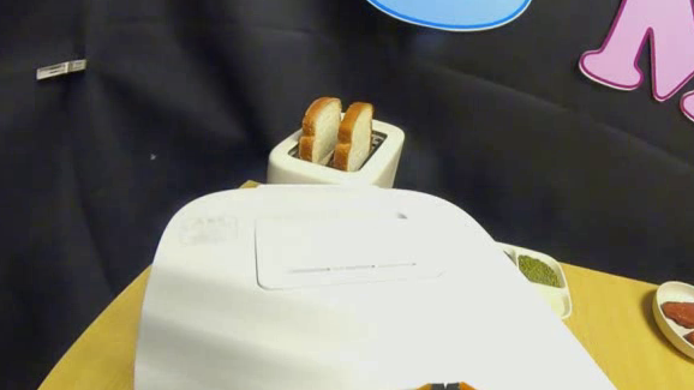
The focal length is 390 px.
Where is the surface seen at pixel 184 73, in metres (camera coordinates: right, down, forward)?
(-0.295, -0.240, 0.604)

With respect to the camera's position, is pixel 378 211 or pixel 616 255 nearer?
pixel 378 211

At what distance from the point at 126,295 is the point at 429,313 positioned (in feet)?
1.277

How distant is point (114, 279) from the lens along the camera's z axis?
75.7 cm

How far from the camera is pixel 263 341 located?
0.160 meters

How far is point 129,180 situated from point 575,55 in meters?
0.834

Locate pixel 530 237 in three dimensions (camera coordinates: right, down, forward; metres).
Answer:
(0.317, 0.081, 0.610)

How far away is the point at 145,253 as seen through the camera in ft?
2.503

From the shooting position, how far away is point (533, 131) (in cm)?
53.6

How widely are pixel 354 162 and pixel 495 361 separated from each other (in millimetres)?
287

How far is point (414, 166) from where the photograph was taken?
0.610 m

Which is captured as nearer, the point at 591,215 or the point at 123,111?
the point at 591,215

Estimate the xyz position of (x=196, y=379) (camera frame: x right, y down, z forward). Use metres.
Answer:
(-0.069, 0.085, 0.138)

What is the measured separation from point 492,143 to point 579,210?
0.670 feet

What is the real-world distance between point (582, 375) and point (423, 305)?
9.2 cm

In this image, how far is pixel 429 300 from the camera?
0.190 metres

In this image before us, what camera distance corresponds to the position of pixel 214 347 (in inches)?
6.08

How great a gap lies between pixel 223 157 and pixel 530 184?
1.742 feet

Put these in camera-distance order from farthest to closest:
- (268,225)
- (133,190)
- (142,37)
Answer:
1. (133,190)
2. (142,37)
3. (268,225)

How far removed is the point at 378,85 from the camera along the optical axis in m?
0.568

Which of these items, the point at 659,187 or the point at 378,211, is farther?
the point at 659,187

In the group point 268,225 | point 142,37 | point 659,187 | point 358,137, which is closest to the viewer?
point 268,225

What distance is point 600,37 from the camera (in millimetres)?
443
